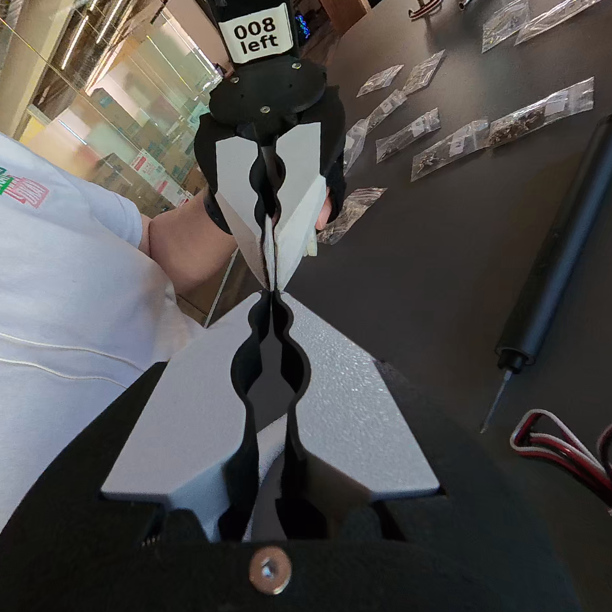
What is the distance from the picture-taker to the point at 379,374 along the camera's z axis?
0.092 m

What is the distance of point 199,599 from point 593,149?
265mm

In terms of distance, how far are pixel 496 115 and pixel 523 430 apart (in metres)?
0.261

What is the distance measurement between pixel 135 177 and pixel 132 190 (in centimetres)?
12.0

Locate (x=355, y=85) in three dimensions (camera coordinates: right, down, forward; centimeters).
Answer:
(7.1, -34.5, 58.9)

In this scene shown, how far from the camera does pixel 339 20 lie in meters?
3.377

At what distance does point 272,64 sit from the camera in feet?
0.762

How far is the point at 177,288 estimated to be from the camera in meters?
0.430

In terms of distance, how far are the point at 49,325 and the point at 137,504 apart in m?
0.231

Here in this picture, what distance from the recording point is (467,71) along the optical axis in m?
0.381

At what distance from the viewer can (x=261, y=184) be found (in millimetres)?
208

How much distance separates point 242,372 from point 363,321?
0.547 feet

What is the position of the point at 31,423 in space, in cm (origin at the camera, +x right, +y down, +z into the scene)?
(-16.8, 7.2, 19.5)

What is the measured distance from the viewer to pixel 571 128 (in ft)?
0.815

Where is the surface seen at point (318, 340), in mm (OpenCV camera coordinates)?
(3, 11, 104)

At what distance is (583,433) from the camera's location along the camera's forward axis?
145 millimetres

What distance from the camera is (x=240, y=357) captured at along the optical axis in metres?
0.097

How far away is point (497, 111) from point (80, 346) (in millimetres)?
371
